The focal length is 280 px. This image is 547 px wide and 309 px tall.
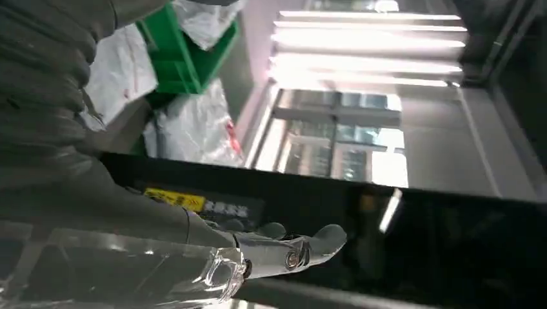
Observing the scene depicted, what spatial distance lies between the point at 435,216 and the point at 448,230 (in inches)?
0.82

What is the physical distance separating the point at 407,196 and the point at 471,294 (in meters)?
0.120

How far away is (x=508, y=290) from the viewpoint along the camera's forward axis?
10.96 inches

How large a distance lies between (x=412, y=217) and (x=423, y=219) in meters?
0.012

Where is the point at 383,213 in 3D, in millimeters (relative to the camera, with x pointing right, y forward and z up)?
(134, 344, -71)

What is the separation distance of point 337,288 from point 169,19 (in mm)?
509

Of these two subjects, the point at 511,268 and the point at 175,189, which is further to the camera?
the point at 175,189

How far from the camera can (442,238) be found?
317 millimetres

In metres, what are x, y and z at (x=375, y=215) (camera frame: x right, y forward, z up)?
(0.124, 0.343, -0.074)

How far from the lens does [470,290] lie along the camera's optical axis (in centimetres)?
28.2

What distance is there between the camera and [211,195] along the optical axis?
38.6 cm

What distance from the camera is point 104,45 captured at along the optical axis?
0.372 metres

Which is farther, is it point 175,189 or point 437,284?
point 175,189

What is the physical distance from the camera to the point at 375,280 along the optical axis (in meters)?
0.297

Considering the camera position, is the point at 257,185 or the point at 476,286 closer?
the point at 476,286

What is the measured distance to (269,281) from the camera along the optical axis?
31.8cm

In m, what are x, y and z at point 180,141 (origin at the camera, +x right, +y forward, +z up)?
(-0.209, 0.615, 0.032)

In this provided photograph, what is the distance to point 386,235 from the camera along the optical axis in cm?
32.6

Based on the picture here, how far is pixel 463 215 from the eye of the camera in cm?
33.1

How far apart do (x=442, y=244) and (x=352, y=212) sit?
0.339 ft
